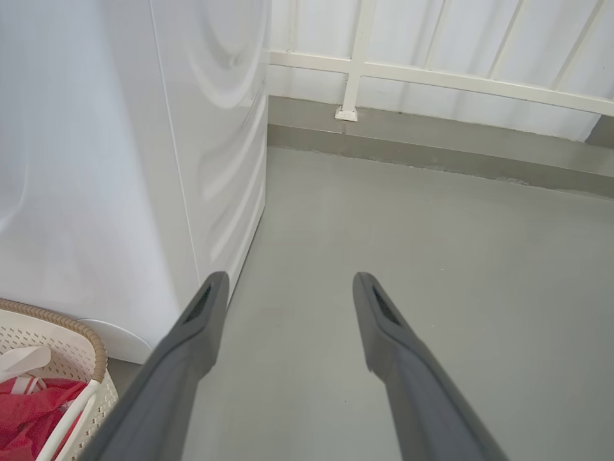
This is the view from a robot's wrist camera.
Give a pixel on a white railing, and its distance along the optical axis in cm.
Answer: (446,80), 101.1 centimeters
Measured from the camera, is the surface at (3,433) farther than the surface at (438,15)?
Answer: No
Estimate how far from the lens the surface at (499,293) is. Use cm.
Answer: 66.0
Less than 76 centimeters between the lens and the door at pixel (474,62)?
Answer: Door not found
